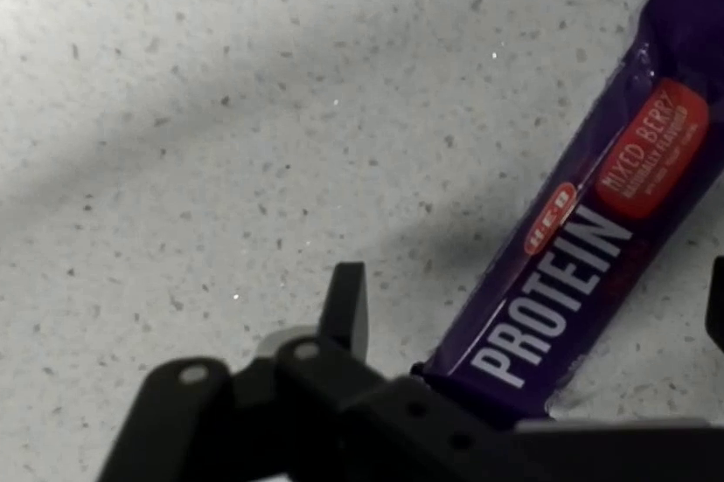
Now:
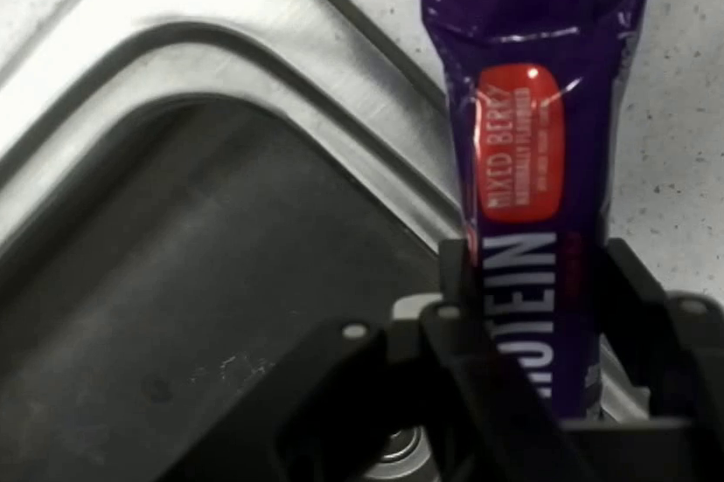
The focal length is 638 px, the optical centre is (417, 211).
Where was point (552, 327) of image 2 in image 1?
moved
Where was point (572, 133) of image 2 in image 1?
moved
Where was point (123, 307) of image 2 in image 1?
out of view
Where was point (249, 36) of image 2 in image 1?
out of view
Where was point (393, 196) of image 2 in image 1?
out of view
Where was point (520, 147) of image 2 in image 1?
moved
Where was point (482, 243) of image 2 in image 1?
moved
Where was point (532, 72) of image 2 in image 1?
moved
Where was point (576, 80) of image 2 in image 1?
moved
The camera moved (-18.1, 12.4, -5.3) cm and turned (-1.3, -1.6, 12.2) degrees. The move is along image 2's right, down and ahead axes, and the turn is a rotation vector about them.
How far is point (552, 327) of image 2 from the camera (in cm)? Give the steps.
Same point in image 1: it moved, so can't triangulate
Depth ≈ 15.3 cm
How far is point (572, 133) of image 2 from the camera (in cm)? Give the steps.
Same point in image 1: it moved, so can't triangulate
Depth ≈ 13.4 cm
